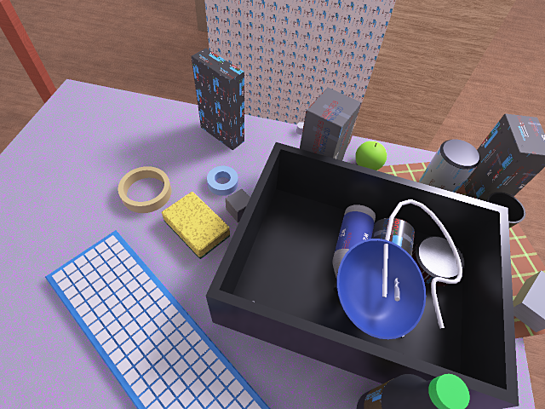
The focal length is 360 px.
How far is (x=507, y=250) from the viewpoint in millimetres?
547

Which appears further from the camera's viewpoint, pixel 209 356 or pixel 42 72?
pixel 42 72

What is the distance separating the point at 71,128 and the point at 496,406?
2.964ft

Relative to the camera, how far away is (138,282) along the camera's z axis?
59.4 cm

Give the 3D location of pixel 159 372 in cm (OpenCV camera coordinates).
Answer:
(-16.1, 24.0, 51.8)

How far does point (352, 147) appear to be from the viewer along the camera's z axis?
81.5 cm

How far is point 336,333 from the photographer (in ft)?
1.51

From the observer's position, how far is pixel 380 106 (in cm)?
199.9

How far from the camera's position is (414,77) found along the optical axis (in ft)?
5.96

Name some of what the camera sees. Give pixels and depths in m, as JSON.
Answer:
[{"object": "block", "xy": [237, 204], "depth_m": 0.664}, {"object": "keyboard", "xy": [146, 333], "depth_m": 0.550}]

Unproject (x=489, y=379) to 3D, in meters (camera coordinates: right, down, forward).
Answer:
(0.285, 0.230, 0.477)

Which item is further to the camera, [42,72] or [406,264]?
[42,72]

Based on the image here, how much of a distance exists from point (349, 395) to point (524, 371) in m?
0.28

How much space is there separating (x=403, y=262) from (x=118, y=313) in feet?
1.46

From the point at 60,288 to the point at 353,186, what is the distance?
51.7cm

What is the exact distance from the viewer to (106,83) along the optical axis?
231.1cm

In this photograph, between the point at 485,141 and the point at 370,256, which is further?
the point at 485,141

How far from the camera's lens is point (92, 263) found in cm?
60.4
